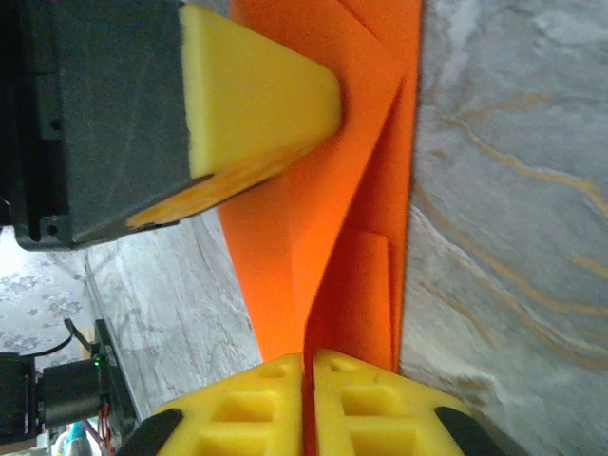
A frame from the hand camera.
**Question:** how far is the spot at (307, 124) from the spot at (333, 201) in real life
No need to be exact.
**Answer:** It's about 2 centimetres.

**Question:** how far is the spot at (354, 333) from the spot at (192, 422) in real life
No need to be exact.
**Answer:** It's about 4 centimetres.

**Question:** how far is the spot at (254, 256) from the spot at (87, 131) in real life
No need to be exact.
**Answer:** It's about 7 centimetres.

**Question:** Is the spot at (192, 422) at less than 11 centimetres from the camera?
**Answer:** Yes.

